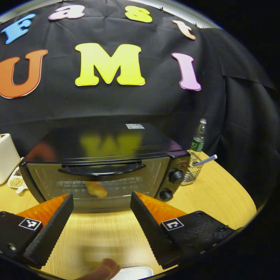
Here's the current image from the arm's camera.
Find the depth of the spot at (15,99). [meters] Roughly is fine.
approx. 0.32 m
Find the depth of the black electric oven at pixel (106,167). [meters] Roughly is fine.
approx. 0.17 m
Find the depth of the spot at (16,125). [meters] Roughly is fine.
approx. 0.36 m
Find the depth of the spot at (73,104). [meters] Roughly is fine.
approx. 0.46 m
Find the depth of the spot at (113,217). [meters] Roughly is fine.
approx. 0.24 m
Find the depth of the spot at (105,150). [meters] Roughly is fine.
approx. 0.21 m
